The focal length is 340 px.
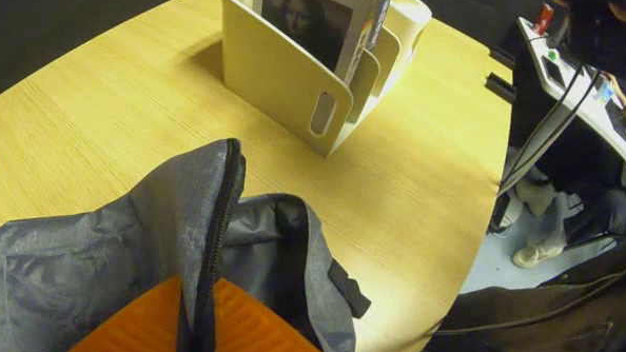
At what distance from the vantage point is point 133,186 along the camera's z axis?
15.49 inches

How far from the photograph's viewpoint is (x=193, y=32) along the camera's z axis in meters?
0.593

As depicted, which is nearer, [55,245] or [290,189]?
[55,245]

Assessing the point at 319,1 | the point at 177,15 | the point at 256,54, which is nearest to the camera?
the point at 319,1

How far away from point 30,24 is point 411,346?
798 mm

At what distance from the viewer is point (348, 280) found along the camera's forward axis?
355 millimetres

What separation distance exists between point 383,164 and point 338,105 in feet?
0.493

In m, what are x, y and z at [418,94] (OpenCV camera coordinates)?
(0.218, -0.169, 0.627)

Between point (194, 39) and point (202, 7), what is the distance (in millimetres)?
149

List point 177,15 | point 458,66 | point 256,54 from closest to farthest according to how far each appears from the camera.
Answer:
point 256,54
point 177,15
point 458,66

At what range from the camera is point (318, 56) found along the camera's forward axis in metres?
0.419

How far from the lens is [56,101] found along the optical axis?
427 millimetres

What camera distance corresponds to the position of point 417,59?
692 millimetres

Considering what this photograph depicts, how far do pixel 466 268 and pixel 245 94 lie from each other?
0.459 meters

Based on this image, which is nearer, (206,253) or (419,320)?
(206,253)

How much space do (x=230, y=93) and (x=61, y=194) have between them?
1.050 ft

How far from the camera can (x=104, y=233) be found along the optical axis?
1.045 feet

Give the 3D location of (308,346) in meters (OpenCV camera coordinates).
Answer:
(0.003, 0.060, 0.096)

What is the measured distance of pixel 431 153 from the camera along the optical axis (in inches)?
21.65

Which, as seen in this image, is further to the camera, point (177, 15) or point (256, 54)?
point (177, 15)

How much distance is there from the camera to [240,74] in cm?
47.8

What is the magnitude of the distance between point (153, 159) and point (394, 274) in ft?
1.220

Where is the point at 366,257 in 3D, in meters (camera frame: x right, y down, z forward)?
(0.074, 0.117, 0.424)
